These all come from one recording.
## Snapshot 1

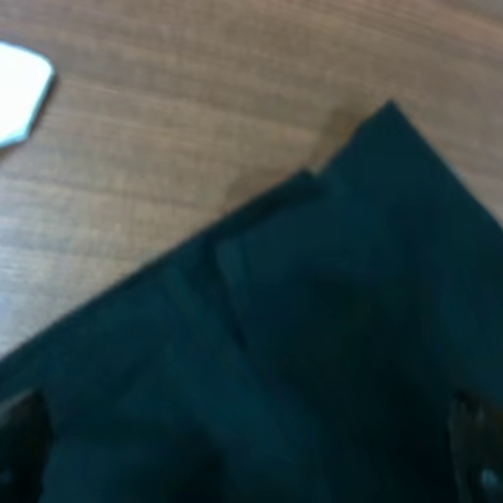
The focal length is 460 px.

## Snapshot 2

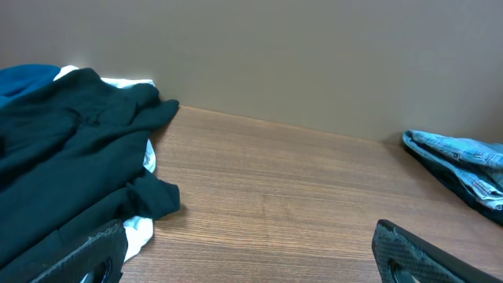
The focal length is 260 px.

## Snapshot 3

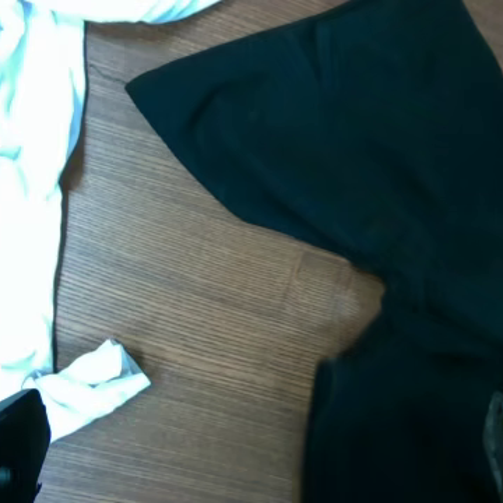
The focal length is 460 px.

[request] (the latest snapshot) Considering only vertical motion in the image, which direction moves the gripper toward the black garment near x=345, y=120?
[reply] up
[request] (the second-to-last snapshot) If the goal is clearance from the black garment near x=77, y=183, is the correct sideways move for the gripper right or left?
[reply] right
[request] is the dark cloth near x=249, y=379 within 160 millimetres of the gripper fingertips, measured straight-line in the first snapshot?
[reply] yes
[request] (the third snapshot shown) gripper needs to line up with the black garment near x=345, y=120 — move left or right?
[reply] right
